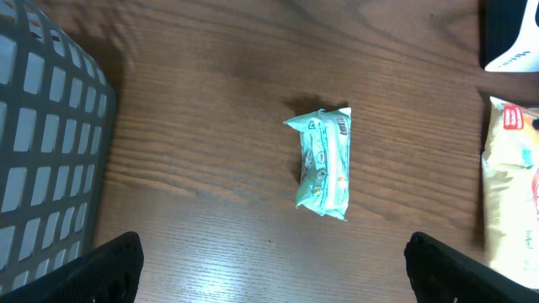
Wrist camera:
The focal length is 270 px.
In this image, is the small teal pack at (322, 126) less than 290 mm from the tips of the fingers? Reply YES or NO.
YES
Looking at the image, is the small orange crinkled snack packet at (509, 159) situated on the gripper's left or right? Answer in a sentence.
In the photo, the small orange crinkled snack packet at (509, 159) is found to the right of the gripper.
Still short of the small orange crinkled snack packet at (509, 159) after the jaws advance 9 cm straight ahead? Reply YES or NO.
YES
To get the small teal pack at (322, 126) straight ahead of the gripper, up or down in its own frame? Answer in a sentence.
In the gripper's own frame, pointing straight at the small teal pack at (322, 126) requires the gripper to move down.
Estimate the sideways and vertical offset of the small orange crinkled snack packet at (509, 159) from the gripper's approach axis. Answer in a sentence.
The sideways and vertical offset from the gripper's axis to the small orange crinkled snack packet at (509, 159) is 278 mm right and 75 mm down.
